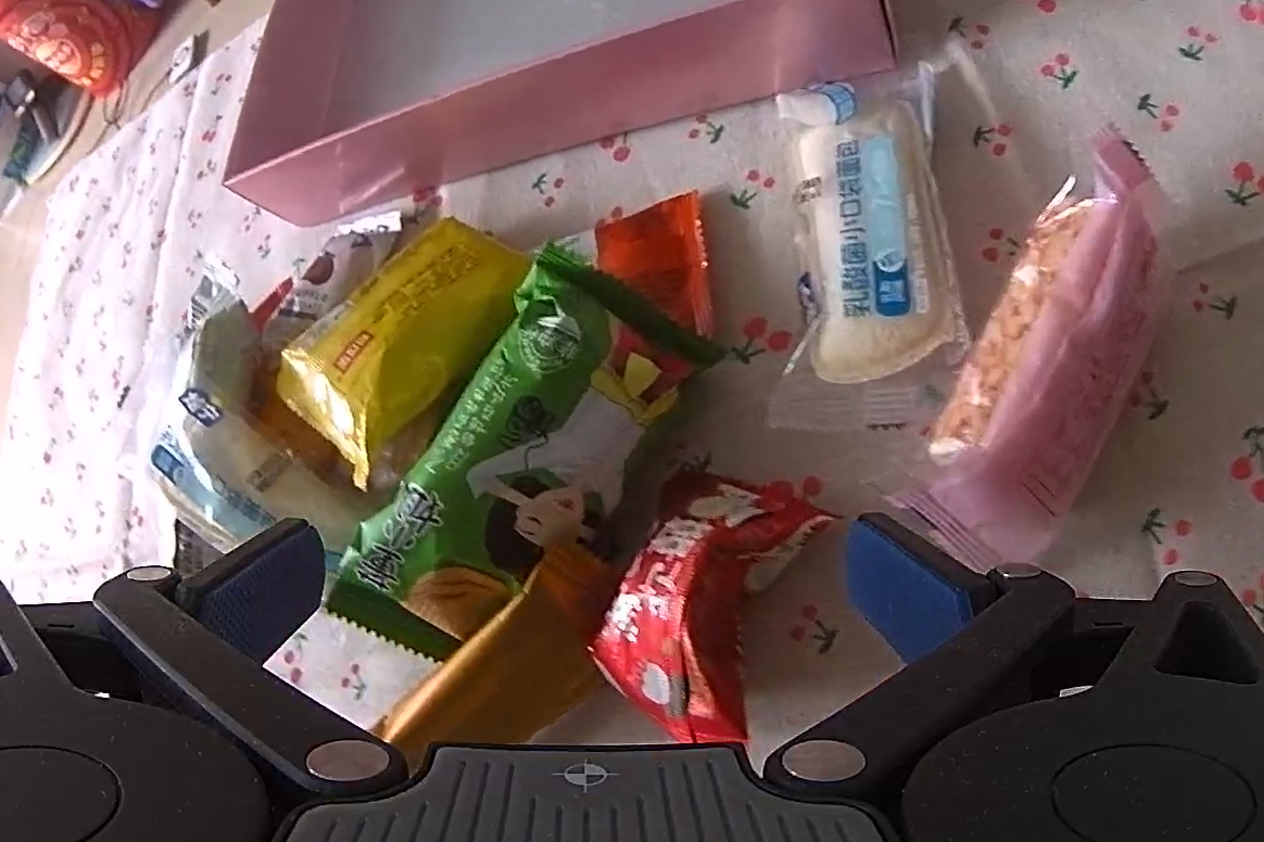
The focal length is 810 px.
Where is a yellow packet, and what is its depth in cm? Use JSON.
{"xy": [400, 340], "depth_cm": 22.3}
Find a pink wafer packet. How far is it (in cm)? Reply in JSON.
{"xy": [1052, 362], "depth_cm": 14.0}
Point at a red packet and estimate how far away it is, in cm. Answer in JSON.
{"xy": [694, 601], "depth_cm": 16.9}
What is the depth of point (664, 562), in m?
0.177
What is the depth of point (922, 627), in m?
0.099
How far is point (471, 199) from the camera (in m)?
0.286
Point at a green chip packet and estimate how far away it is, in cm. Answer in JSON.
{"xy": [520, 436], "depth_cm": 18.9}
